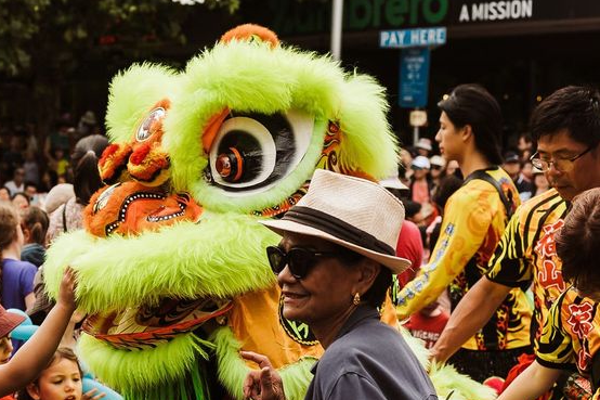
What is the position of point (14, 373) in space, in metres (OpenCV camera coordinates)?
(-0.78, 0.48, 3.09)

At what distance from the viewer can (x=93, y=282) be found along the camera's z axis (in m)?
3.28

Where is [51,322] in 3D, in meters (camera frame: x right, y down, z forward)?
(-0.69, 0.34, 3.15)

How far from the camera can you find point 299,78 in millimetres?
3611

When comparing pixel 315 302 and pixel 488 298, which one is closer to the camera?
pixel 315 302

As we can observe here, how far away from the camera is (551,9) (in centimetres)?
1623

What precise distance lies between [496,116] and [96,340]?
77.8 inches

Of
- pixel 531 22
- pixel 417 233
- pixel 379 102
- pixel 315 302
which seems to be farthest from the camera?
pixel 531 22

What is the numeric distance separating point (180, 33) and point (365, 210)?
48.5 ft

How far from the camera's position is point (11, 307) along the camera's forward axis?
585cm

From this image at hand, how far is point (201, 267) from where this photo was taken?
10.8 feet

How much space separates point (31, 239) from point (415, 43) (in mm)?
9337

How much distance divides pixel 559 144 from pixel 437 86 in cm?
1650

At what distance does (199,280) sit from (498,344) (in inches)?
65.6

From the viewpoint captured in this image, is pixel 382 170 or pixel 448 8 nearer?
pixel 382 170

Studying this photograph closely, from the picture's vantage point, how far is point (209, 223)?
3.43m

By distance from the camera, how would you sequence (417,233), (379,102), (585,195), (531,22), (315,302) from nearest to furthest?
(315,302) → (585,195) → (379,102) → (417,233) → (531,22)

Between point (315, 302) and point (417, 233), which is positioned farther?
point (417, 233)

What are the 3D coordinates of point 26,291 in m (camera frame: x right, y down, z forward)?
(-1.43, 0.47, 5.91)

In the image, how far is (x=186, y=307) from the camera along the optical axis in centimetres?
345

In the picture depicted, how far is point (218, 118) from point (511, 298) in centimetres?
155

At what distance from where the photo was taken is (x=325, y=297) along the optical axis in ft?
7.89

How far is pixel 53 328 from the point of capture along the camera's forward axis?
3.12 metres
